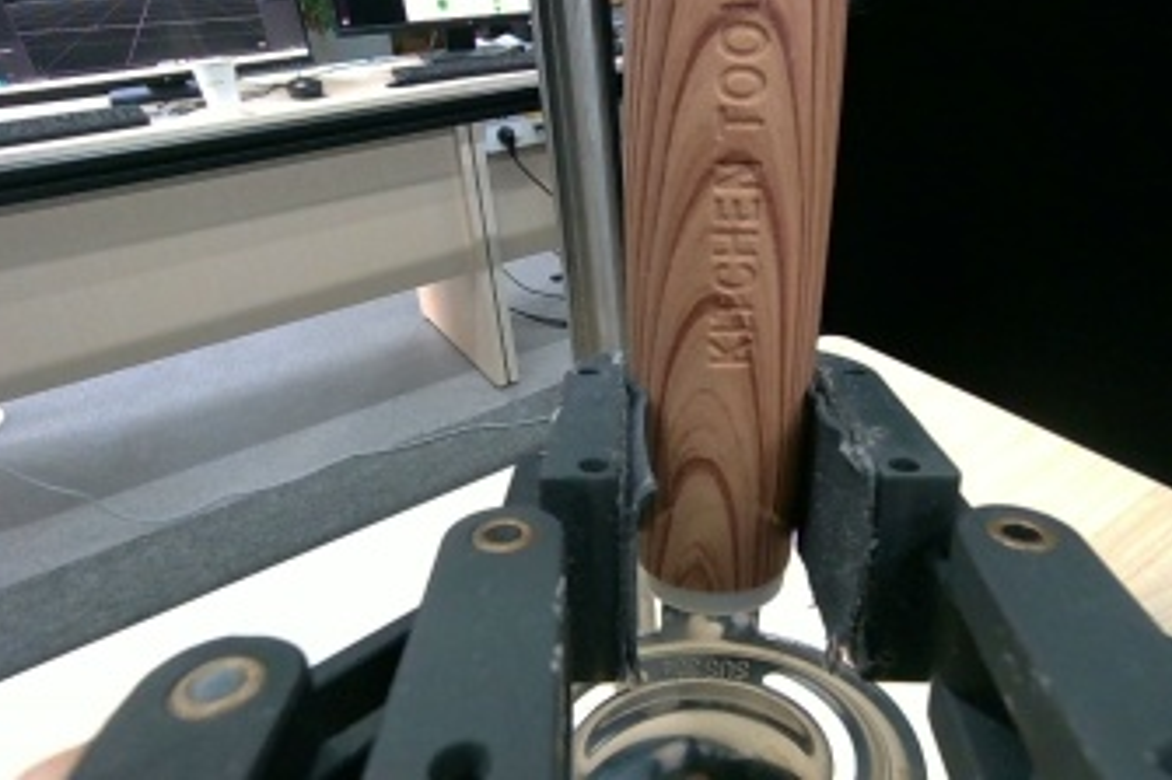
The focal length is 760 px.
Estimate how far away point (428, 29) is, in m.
1.483
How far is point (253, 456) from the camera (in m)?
1.458
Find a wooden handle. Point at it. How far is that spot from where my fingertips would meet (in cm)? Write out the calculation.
Where the fingertips would meet: at (719, 411), depth ≈ 11.4 cm
Wooden handle: at (732, 68), depth ≈ 8.1 cm
Ahead = object depth - fingertip depth = 8.1 - 11.4 = -3.3 cm
Right of the fingertips ≈ -0.1 cm
Down from the fingertips ≈ -3.9 cm
Total distance = √(ahead² + right² + down²) = √((-3.3)² + (-0.1)² + (-3.9)²) = 5.1 cm
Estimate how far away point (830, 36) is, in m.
0.083
